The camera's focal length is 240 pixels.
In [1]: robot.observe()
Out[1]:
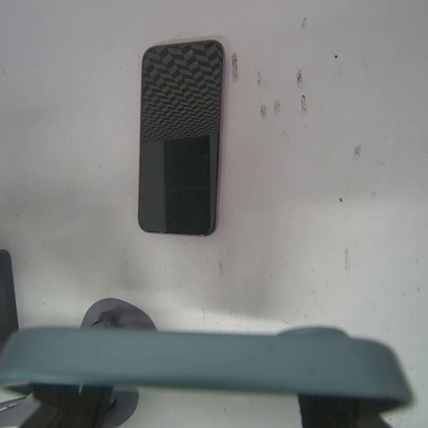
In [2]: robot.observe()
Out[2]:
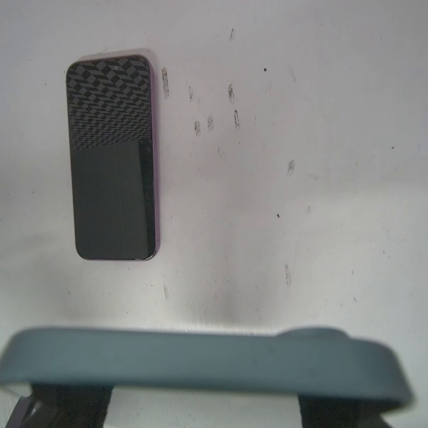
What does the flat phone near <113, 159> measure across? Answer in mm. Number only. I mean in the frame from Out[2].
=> 73
